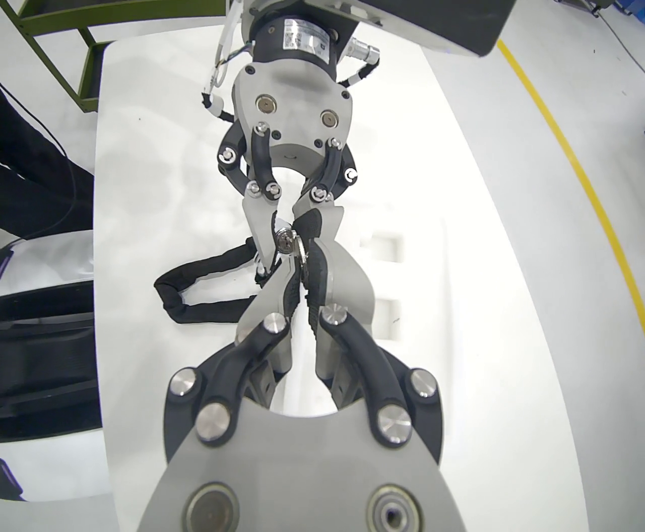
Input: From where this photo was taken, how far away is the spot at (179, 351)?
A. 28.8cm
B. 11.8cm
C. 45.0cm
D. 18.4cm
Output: A
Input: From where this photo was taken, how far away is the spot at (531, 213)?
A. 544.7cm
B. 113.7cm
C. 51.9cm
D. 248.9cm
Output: B
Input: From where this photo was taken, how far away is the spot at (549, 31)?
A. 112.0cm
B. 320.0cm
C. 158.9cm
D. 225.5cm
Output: C
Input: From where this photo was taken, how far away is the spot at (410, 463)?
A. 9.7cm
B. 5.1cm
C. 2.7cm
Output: B
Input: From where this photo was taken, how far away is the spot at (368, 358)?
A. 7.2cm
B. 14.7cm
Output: A
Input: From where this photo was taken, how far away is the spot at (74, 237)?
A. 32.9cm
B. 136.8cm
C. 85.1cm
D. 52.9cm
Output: D
